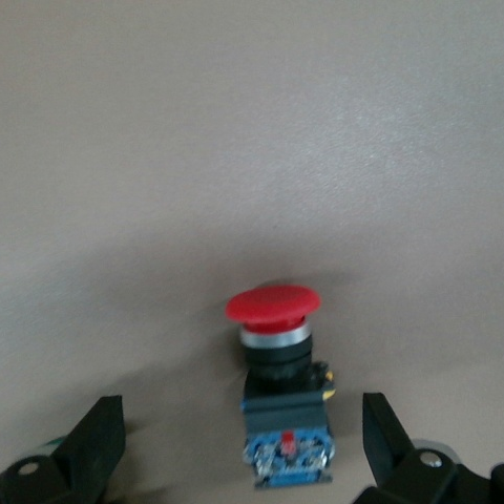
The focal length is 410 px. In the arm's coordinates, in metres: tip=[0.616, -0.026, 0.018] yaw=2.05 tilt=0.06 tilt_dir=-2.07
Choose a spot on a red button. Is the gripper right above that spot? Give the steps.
Red button: pixel (285, 404)
Spot straight below the gripper: (244, 397)
Offset right in the picture: about 0.017 m
Offset up in the picture: about -0.003 m
Picture right, in the arm's axes = (cos(yaw), sin(yaw)) = (cos(2.05), sin(2.05)) = (-0.461, 0.887)
Picture up, in the arm's axes = (-sin(yaw), cos(yaw)) = (-0.887, -0.461)
Move = offset right * picture right + offset up * picture up = 0.017 * (-0.461, 0.887) + (-0.003) * (-0.887, -0.461) = (-0.005, 0.016) m
Goal = tip + move = (0.616, -0.026) + (-0.005, 0.016) = (0.611, -0.010) m
Distance to move = sqrt((-0.005)^2 + 0.016^2) = 0.017 m
Lined up (within 0.02 m)? 0.017 < 0.02, so yes
